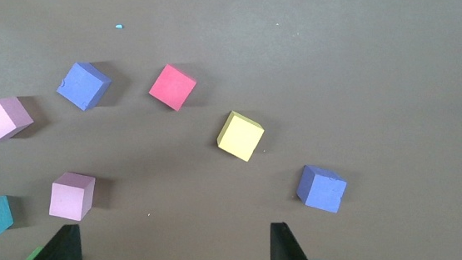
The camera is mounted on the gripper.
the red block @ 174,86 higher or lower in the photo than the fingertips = Higher.
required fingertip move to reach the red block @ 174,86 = Left 2.4 centimetres / up 5.6 centimetres / forward 39.0 centimetres.
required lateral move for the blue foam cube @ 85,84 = Left.
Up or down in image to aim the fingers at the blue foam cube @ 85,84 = Up.
